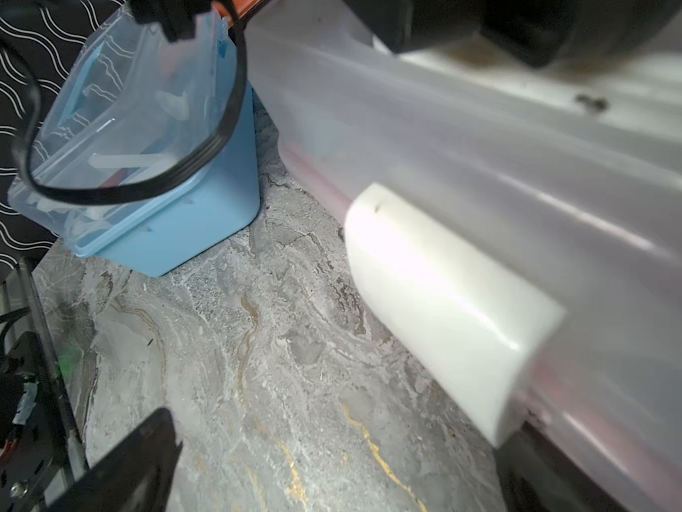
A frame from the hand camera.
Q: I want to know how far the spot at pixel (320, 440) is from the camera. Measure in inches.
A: 7.6 inches or so.
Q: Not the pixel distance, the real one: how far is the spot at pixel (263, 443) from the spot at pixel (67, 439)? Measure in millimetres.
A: Best guess: 210 millimetres.
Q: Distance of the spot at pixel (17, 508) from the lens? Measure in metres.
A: 0.269 metres from the camera.
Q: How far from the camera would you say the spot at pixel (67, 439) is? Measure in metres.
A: That's 0.293 metres.
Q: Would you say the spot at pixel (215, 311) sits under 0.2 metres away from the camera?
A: No
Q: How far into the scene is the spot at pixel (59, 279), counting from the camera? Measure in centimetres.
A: Somewhere near 44.4 centimetres.
